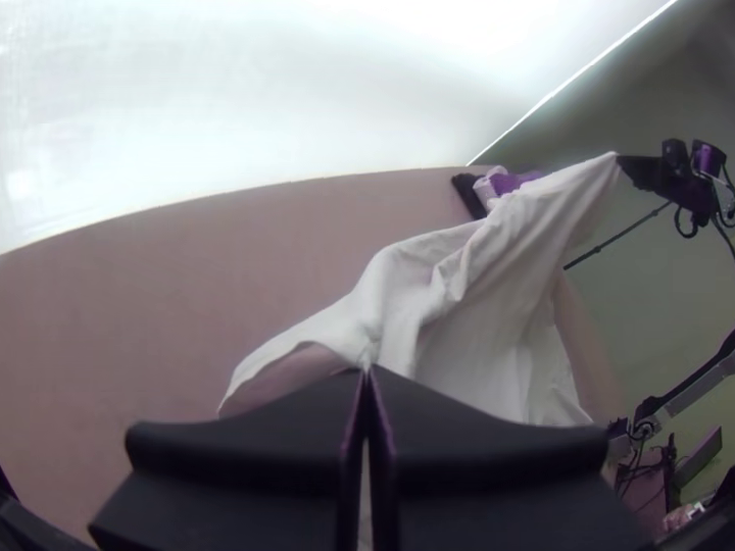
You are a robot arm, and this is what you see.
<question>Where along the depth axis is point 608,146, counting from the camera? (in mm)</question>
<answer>1458 millimeters</answer>
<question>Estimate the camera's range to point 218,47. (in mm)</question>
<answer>270 millimeters</answer>
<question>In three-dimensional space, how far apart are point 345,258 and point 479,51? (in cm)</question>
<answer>48.6 centimeters</answer>
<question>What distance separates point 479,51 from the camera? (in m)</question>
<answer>0.527 meters</answer>
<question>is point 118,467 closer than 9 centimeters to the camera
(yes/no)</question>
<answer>No</answer>
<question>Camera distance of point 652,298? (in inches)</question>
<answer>56.8 inches</answer>
